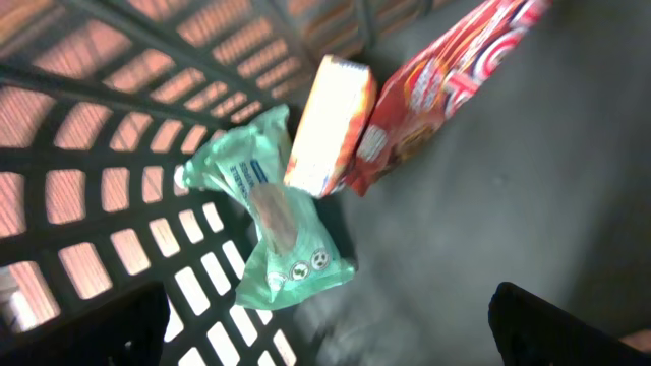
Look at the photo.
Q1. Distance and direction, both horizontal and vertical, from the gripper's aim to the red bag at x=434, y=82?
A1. Correction is 6cm to the right and 4cm up.

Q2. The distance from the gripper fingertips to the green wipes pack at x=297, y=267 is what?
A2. It's 11cm.

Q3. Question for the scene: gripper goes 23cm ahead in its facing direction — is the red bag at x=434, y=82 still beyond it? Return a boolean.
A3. false

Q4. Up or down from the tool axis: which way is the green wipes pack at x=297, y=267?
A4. It's down in the gripper's frame.

